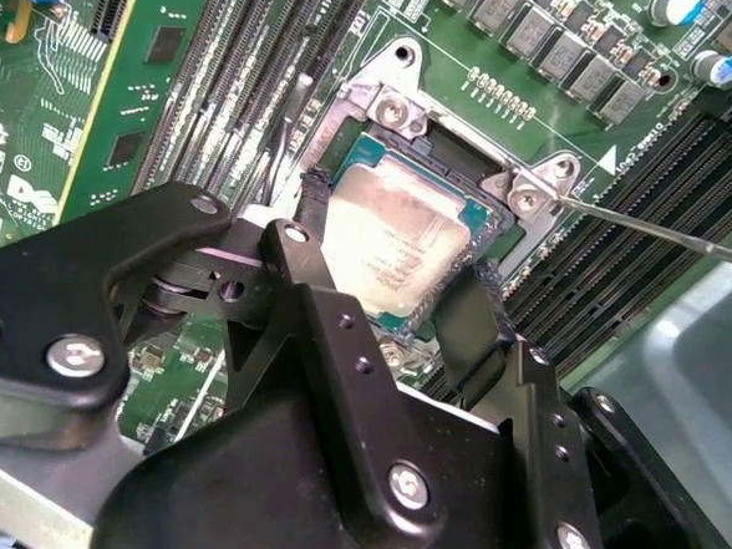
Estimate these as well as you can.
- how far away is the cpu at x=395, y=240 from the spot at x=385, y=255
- 6 millimetres.
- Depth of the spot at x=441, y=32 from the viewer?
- 127 millimetres.
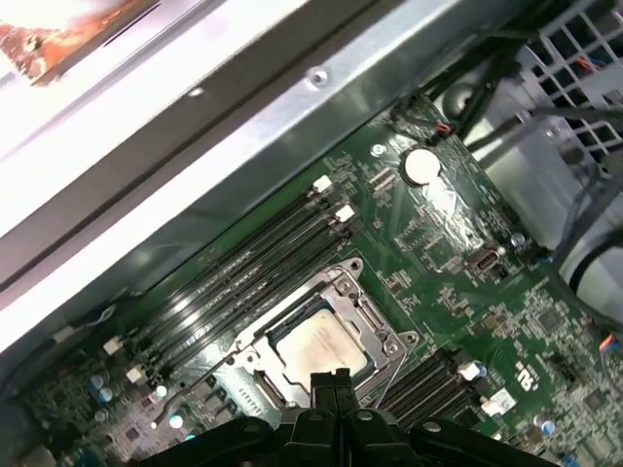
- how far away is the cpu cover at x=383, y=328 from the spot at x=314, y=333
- 40 millimetres.
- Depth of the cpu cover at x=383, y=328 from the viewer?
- 226 millimetres.
